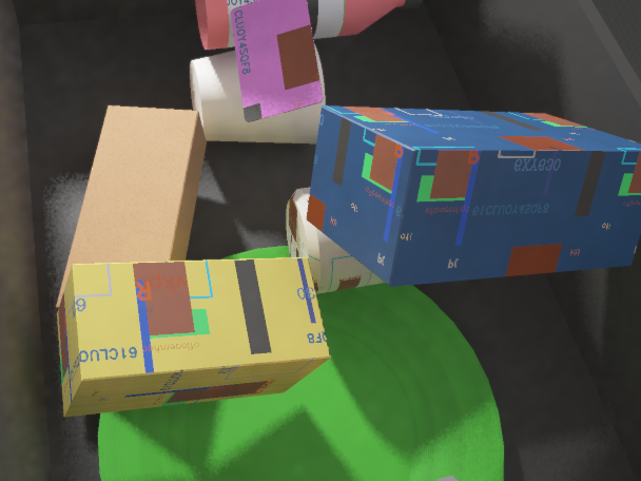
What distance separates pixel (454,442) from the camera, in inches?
approx. 19.4 inches
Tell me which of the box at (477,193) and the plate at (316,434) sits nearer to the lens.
the box
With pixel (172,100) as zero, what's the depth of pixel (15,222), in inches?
approx. -6.4 inches
